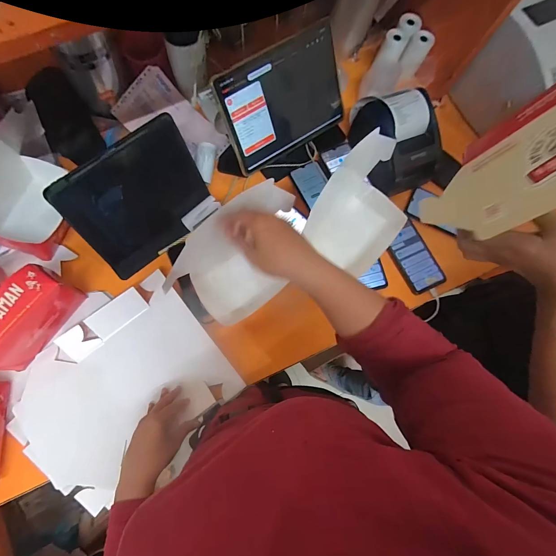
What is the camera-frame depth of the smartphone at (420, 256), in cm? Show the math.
Edge pixels: (407, 220), (445, 282)
Actual span parallel to the image plane ~ 15.2 cm
Apparent span = sqrt((445 - 407)**2 + (282 - 220)**2) = 73 px
Focal length ~ 280 px
Depth = focal length * actual span / apparent span = 280 * 15.2 / 73 = 58.3 cm
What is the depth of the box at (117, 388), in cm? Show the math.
Edge pixels: (32, 462), (196, 318)
Actual span parallel to the image plane ~ 40.7 cm
Apparent span = sqrt((196 - 32)**2 + (462 - 318)**2) = 218 px
Depth = focal length * actual span / apparent span = 280 * 40.7 / 218 = 52.3 cm
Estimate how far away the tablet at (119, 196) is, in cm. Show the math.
Edge pixels: (62, 218), (184, 140)
Actual span parallel to the image plane ~ 27.8 cm
Apparent span = sqrt((184 - 62)**2 + (218 - 140)**2) = 145 px
Depth = focal length * actual span / apparent span = 280 * 27.8 / 145 = 53.7 cm
